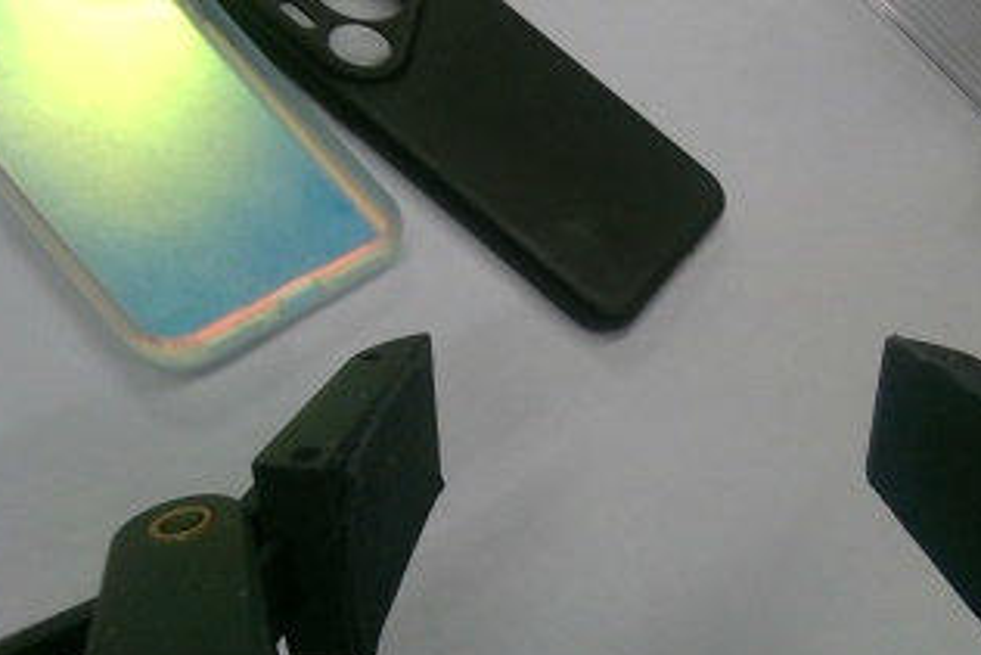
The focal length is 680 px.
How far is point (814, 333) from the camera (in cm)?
22.9
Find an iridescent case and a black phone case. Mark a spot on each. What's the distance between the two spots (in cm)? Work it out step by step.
Iridescent case: at (206, 209), depth: about 17.4 cm
Black phone case: at (482, 113), depth: about 20.5 cm
Difference in the image plane: about 7.6 cm
Depth difference = 20.5 - 17.4 = 3.1 cm
Total distance = sqrt(difference in the image plane^2 + depth difference^2) = sqrt(7.6^2 + 3.1^2) = 8.2 cm
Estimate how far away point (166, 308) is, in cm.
16.1
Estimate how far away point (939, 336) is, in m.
0.250
